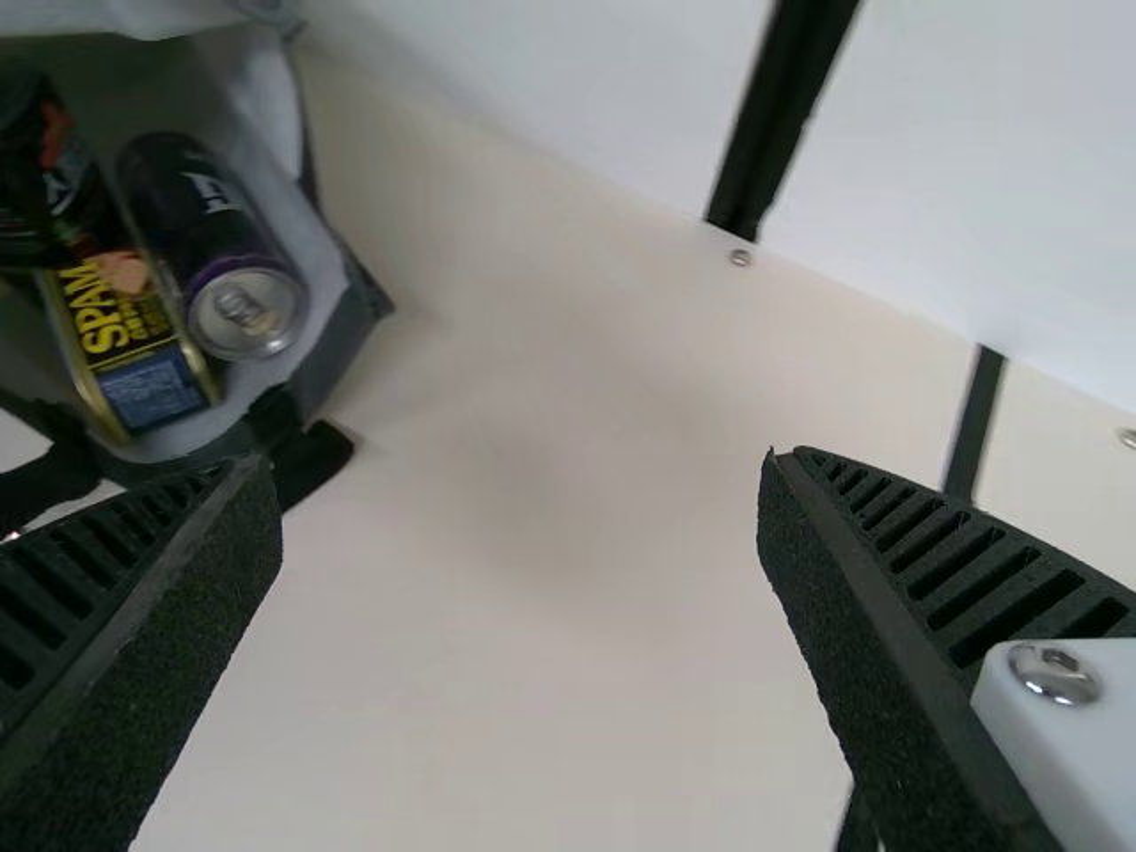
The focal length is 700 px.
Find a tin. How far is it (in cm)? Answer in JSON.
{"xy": [196, 213], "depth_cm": 34.8}
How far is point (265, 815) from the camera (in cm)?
27.7
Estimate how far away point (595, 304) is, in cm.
42.9
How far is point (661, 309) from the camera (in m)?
0.432
